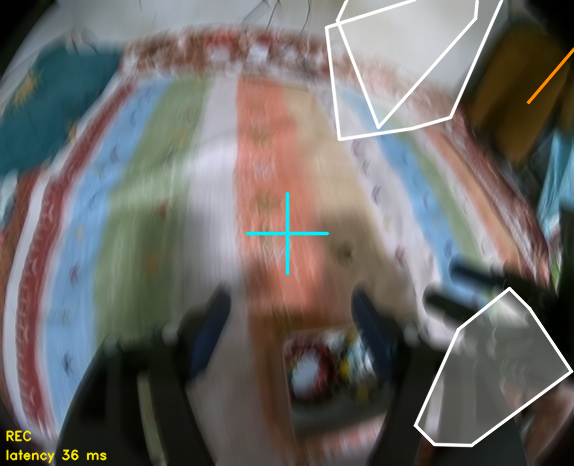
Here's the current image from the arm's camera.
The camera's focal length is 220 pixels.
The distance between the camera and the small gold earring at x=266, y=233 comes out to eleven inches.
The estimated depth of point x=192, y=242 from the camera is nine inches.
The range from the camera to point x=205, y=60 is twenty inches.
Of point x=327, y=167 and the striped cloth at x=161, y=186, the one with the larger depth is point x=327, y=167.
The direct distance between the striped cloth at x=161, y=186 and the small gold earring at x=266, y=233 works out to six inches.
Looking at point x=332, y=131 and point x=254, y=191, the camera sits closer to point x=254, y=191.
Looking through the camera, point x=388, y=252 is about twelve inches away.
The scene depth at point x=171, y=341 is three inches.
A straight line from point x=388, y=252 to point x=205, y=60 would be thirty inches long.
